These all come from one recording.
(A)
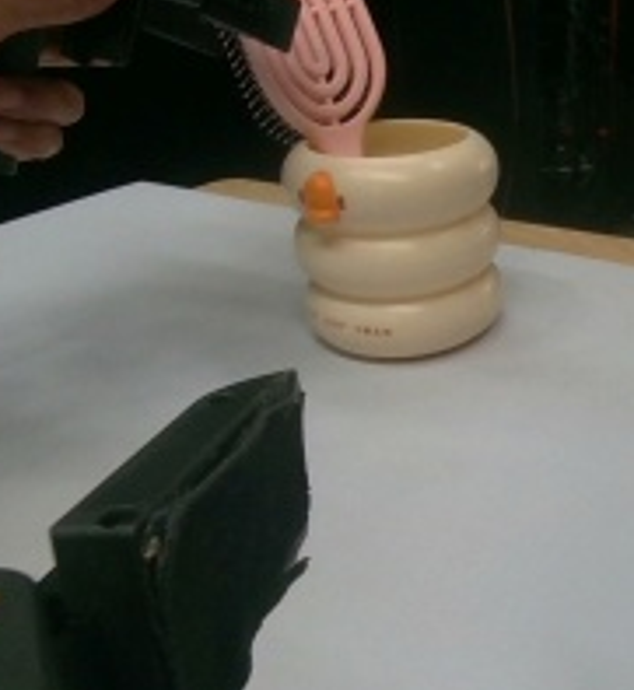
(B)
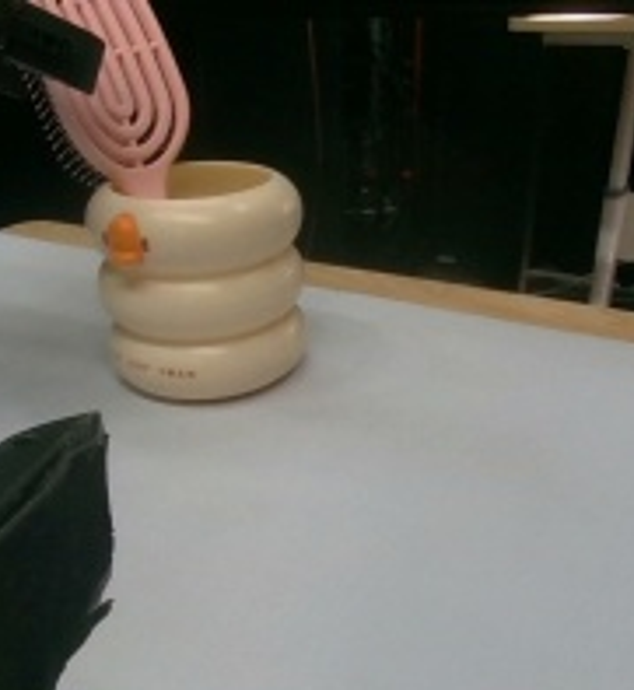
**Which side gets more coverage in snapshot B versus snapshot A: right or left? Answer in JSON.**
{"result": "right"}

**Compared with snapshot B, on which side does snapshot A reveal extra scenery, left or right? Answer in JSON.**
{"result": "left"}

